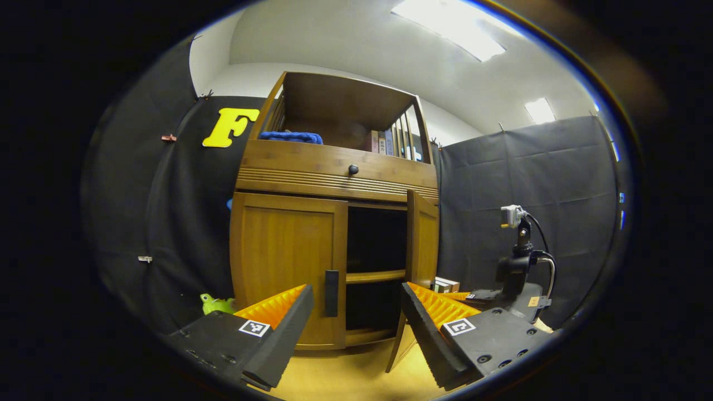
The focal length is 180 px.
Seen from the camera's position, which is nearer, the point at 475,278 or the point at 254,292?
the point at 254,292

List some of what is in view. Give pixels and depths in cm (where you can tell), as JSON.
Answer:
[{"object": "round dark knob", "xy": [353, 170], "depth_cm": 44.1}, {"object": "folded blue cloth", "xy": [291, 136], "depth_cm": 47.5}, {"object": "black cloth wall", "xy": [528, 167]}, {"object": "black stand", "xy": [514, 251]}]

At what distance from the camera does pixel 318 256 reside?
0.394m

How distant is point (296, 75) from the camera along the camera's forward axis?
544 mm

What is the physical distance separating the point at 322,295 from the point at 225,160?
845 millimetres

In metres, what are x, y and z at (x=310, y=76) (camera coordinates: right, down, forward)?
(-0.190, -0.610, 0.559)

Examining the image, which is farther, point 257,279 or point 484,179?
point 484,179

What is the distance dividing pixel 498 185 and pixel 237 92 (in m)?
2.023

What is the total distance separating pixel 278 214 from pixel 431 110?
7.809 ft

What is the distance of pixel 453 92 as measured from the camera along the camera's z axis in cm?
161.3

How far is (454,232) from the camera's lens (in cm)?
113.8

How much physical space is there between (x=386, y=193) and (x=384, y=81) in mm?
2097

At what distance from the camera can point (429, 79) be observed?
153.4 cm

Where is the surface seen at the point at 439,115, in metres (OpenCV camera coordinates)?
(1.133, -1.331, 1.931)

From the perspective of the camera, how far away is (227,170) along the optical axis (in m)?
0.719

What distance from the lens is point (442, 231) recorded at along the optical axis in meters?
1.222

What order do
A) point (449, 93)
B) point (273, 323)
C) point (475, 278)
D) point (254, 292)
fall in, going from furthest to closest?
1. point (449, 93)
2. point (475, 278)
3. point (254, 292)
4. point (273, 323)

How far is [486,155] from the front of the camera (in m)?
1.020
